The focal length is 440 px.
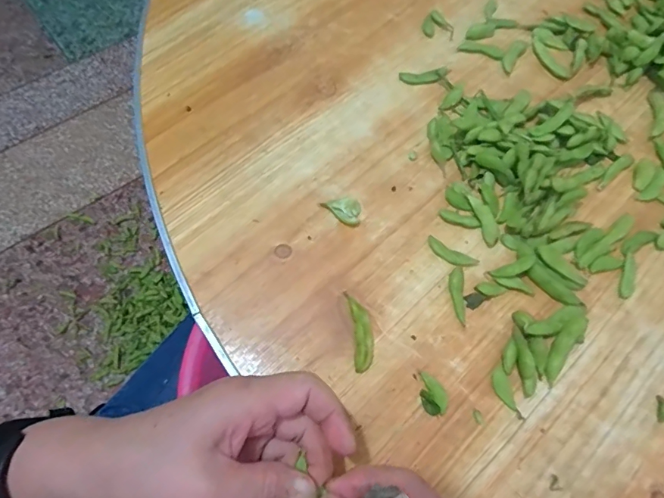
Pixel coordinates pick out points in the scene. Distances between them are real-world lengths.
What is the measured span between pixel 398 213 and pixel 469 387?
0.459 ft

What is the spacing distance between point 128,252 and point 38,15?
0.937 metres

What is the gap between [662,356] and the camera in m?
0.314

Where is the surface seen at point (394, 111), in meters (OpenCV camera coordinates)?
(0.056, -0.124, 0.397)

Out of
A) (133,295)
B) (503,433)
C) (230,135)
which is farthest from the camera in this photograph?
(133,295)

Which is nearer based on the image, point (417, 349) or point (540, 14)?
point (417, 349)

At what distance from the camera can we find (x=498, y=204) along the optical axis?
0.360 metres

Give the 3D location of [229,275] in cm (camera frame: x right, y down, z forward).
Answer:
(-7.6, 1.9, 32.8)

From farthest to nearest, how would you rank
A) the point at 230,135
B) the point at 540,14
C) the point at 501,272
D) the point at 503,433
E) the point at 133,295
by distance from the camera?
the point at 133,295, the point at 540,14, the point at 230,135, the point at 501,272, the point at 503,433

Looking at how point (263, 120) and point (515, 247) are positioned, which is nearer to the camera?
point (515, 247)

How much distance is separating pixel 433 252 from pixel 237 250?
15.1 centimetres

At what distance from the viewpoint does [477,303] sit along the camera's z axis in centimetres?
32.5

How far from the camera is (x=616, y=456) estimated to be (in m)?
0.286

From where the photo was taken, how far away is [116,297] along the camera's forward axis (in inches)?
43.14

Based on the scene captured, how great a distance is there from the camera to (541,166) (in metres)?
0.348

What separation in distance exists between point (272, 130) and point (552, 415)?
30.7 centimetres

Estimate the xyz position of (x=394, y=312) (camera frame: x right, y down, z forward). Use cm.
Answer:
(4.5, 4.7, 32.1)

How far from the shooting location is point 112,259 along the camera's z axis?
1.137 meters

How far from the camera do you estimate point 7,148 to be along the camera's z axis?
1270mm

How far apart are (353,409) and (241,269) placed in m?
0.128

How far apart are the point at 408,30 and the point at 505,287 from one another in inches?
10.86

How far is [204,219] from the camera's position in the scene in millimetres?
348

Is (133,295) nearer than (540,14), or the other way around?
(540,14)
